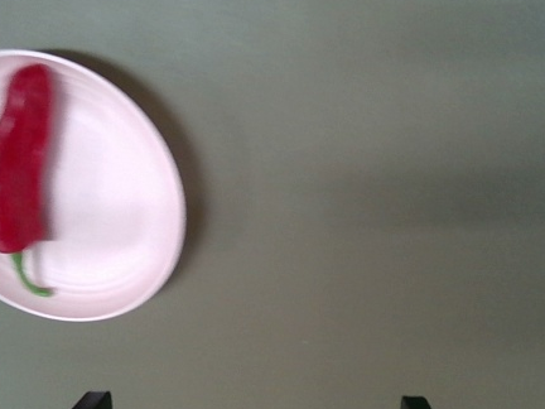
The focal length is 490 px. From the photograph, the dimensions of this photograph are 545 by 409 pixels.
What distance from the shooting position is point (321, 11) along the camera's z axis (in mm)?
303

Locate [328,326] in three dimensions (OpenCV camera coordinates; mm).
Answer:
(44, 96, 377)

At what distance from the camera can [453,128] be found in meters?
0.314

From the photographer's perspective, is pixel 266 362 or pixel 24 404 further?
pixel 24 404

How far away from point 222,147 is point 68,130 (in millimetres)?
107

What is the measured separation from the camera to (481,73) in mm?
301

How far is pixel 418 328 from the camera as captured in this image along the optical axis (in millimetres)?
367

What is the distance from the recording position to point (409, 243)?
13.56 inches

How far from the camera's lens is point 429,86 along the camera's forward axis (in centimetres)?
30.8

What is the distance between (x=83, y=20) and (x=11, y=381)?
0.328 meters

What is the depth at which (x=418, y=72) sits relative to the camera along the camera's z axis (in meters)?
0.306

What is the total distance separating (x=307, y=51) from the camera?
31.1 cm

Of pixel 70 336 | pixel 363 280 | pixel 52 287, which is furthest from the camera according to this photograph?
pixel 70 336

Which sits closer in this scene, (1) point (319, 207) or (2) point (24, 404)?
(1) point (319, 207)

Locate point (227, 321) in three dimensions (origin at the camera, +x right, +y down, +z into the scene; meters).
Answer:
(-0.036, 0.094, 0.389)

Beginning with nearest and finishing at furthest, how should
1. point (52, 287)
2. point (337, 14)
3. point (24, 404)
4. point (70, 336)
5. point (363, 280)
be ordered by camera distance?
point (337, 14), point (363, 280), point (52, 287), point (70, 336), point (24, 404)

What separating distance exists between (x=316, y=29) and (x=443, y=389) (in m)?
0.290

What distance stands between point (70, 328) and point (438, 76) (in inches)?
13.75

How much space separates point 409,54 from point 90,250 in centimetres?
26.7

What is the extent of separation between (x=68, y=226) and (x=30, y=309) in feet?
0.241

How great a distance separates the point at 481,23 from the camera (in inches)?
11.49

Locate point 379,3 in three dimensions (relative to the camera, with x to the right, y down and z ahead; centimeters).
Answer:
(6.4, -11.9, 29.7)

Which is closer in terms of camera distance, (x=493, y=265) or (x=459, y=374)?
(x=493, y=265)
